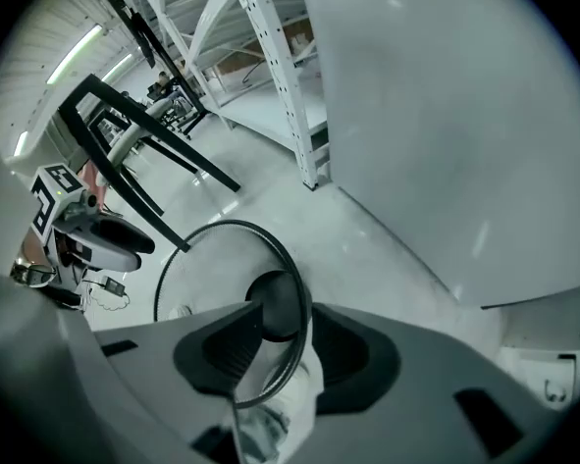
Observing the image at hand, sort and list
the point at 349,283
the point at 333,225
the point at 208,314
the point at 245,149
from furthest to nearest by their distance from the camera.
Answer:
the point at 245,149
the point at 333,225
the point at 349,283
the point at 208,314

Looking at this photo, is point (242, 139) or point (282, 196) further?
point (242, 139)

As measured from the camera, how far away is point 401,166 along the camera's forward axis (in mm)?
205

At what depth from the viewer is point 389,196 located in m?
0.28

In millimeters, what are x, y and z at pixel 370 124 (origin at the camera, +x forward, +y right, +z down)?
(203, 137, -185)

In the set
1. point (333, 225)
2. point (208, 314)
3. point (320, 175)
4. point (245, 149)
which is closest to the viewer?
point (208, 314)

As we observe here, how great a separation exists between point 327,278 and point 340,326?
332 mm

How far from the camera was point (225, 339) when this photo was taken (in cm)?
5.6

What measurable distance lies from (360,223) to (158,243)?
0.93 meters

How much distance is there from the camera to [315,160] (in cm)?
42.1

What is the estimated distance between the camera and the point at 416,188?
0.20 m

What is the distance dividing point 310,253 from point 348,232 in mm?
127

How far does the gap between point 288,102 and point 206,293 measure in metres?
0.59

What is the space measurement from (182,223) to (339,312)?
798 millimetres

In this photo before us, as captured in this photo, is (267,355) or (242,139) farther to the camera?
(242,139)

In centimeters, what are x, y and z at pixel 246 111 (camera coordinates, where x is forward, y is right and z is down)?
(61.7, -21.9, -61.4)

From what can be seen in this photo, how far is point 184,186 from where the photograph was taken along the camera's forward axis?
2.579 ft

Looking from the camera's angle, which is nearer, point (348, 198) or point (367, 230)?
point (367, 230)

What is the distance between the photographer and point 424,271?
0.31m

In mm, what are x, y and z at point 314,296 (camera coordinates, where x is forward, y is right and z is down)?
(365, 64, 169)

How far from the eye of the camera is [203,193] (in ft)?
2.25

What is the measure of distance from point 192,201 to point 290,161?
532 mm

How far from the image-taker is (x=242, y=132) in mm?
885
